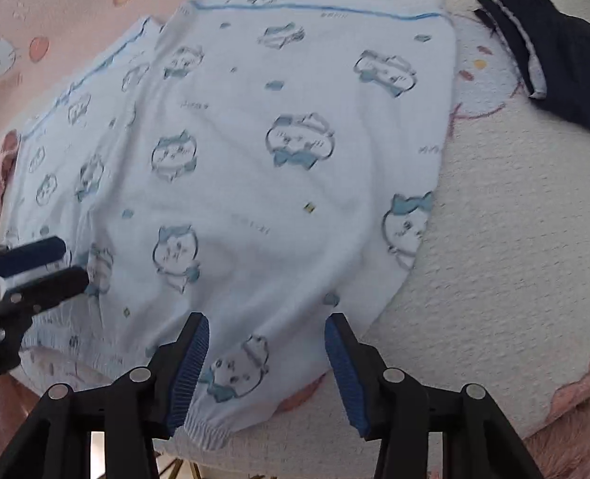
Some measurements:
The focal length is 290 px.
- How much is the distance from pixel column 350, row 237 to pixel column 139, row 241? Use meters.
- Around 0.121 meters.
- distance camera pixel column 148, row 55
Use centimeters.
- Depth: 20.9 centimeters.
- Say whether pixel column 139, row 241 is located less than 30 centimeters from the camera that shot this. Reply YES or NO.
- YES
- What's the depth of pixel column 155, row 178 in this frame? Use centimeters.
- Somewhere near 16.9 centimeters.
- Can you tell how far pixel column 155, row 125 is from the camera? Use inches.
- Estimated at 7.1 inches.
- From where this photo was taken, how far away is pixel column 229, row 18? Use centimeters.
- The camera is 19.8 centimeters from pixel column 229, row 18.
